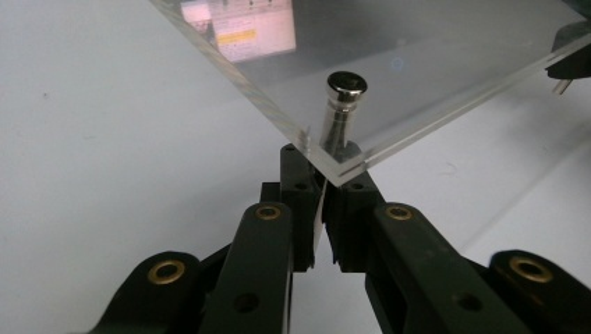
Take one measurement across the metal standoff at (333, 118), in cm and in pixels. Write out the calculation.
True size: about 2.3 cm
Endpoints: (323, 147), (351, 72)
Size in the image = sqrt((351 - 323)^2 + (147 - 72)^2) = 80 px
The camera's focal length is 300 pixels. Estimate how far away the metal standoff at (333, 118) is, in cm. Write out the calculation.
Depth = focal length * true size / size in the image = 300 * 2.3 / 80 = 8.6 cm
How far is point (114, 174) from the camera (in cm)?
12.9
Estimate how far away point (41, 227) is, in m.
0.112
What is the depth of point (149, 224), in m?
0.123
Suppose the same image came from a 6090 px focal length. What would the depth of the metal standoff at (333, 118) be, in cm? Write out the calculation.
Depth = focal length * true size / size in the image = 6090 * 2.3 / 80 = 175.1 cm
